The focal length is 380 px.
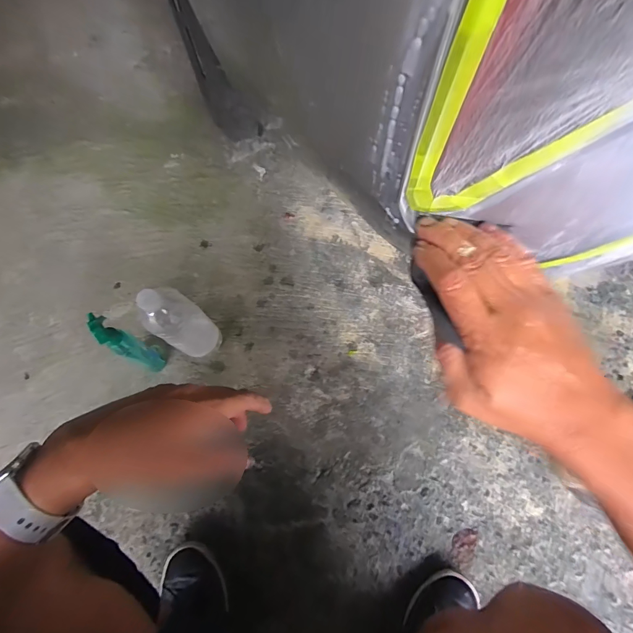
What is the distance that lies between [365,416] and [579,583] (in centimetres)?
44.4

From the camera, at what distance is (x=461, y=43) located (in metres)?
0.169

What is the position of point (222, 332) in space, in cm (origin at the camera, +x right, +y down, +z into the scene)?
(-19.7, 3.4, 79.6)

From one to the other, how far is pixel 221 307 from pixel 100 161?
57.0cm

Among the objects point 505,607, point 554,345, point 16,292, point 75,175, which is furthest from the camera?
point 75,175

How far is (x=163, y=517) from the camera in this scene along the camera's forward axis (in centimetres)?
68.8

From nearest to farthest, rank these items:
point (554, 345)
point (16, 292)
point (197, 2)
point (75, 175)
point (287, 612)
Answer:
point (554, 345)
point (197, 2)
point (287, 612)
point (16, 292)
point (75, 175)

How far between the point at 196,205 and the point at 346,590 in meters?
0.836

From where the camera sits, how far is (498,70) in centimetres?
18.2

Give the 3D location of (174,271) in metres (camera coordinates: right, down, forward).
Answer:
(-0.312, -0.099, 0.838)

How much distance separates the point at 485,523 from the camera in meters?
0.674

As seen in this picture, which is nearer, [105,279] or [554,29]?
[554,29]

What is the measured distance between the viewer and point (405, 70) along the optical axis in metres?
0.181

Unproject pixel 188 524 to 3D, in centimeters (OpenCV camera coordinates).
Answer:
(-22.9, 37.4, 68.4)

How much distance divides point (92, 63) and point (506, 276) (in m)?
1.273

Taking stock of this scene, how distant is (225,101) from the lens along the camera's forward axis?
0.662 metres

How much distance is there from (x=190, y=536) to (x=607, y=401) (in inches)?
27.16

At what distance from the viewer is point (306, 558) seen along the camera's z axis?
0.662 meters

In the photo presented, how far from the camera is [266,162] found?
93.0 centimetres

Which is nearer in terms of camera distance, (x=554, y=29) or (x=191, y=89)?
(x=554, y=29)

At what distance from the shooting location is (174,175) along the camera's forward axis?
93.1 centimetres

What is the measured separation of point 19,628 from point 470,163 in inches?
17.66

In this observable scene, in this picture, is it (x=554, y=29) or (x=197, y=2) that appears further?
(x=197, y=2)
